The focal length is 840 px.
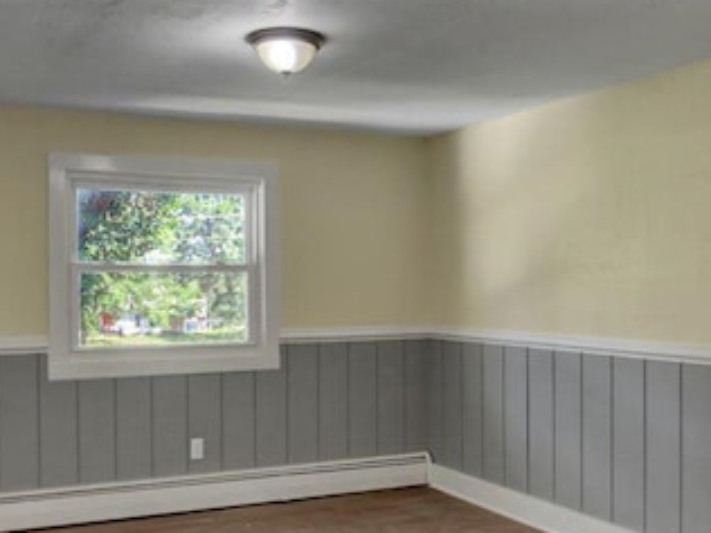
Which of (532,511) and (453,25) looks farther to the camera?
(532,511)

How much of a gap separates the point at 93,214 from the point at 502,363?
244 centimetres

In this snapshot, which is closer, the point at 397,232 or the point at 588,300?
the point at 588,300

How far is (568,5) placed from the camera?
290 centimetres

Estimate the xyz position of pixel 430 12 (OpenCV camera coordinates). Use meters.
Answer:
(0.26, -0.87, 2.94)

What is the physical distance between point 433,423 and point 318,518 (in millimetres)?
1117

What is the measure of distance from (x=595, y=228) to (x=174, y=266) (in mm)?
2292

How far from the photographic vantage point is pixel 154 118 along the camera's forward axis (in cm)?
468

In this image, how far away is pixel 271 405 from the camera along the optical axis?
4968 mm

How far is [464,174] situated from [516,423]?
5.03 ft

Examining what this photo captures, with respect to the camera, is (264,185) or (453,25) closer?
(453,25)

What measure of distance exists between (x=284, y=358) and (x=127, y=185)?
4.50 ft

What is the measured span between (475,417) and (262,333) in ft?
4.45

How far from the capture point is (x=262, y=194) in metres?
4.99

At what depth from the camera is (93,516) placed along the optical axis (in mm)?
4445

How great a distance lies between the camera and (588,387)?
416 cm

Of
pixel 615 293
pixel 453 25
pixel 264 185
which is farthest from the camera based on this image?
pixel 264 185

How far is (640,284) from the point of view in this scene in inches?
154

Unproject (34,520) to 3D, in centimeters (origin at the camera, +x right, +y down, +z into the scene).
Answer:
(-170, 135, 431)

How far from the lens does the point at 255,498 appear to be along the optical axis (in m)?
4.86

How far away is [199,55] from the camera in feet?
11.3

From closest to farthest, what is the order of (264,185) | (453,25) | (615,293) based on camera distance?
(453,25)
(615,293)
(264,185)

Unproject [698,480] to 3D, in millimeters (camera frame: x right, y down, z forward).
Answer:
(1456, 912, 3599)
